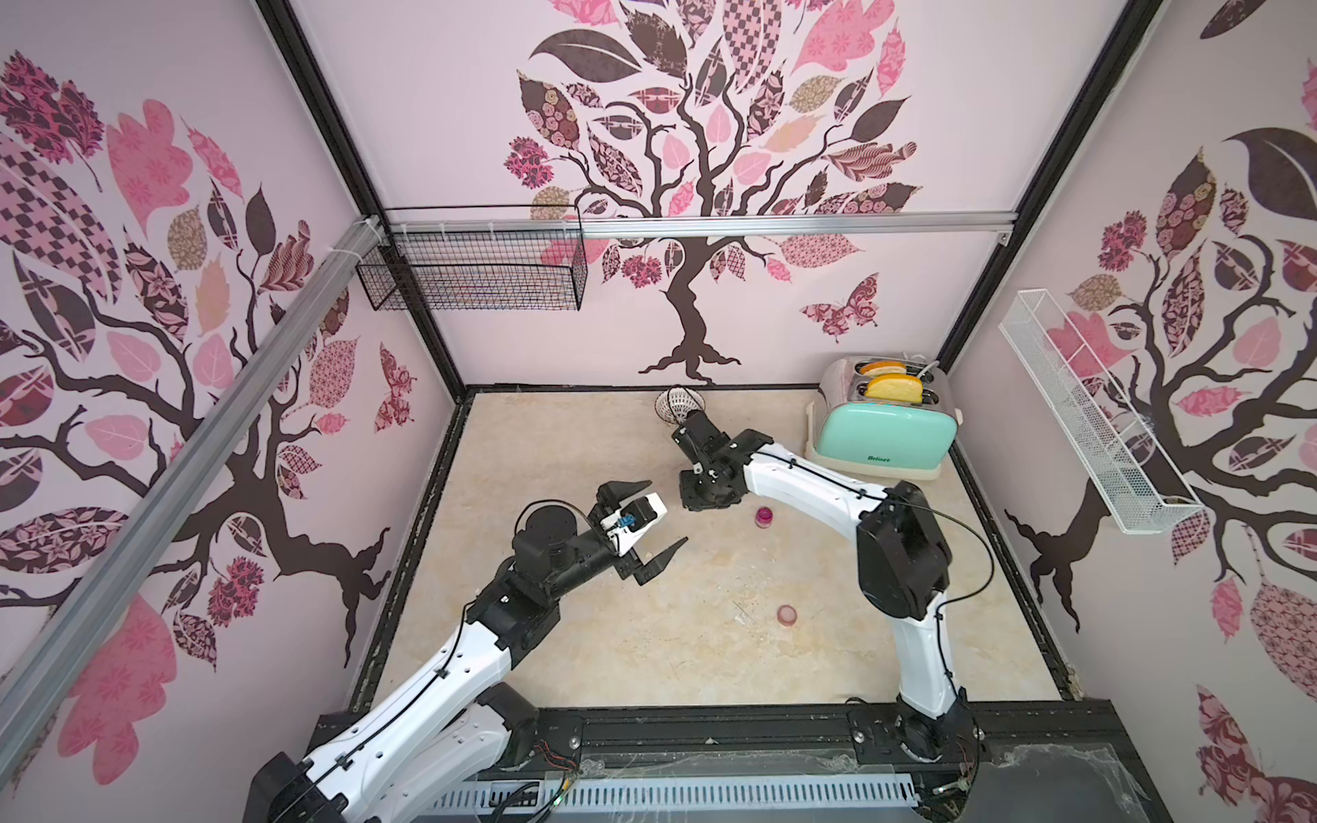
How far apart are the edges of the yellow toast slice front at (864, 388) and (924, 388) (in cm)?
10.9
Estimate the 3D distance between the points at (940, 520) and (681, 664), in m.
0.59
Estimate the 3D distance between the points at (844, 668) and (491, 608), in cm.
59.2
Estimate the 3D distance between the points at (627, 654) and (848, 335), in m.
0.84
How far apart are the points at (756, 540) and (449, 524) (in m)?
0.62
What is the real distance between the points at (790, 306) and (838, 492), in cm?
64.5
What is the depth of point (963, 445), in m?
1.17
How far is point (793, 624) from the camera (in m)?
0.87
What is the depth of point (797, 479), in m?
0.61
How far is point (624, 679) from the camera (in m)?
0.82
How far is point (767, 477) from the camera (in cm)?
63.7
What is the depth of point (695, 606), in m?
0.89
